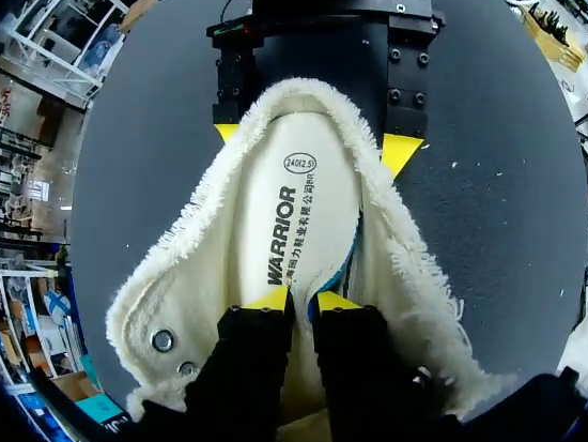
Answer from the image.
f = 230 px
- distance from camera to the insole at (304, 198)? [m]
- About 0.108 m
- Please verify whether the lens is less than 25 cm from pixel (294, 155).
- Yes
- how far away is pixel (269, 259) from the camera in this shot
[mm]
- About 108 mm
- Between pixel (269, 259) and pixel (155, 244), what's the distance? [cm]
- About 12.3 cm
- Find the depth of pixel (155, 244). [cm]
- About 16.8 cm
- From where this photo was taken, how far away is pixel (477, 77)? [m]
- About 0.105 m
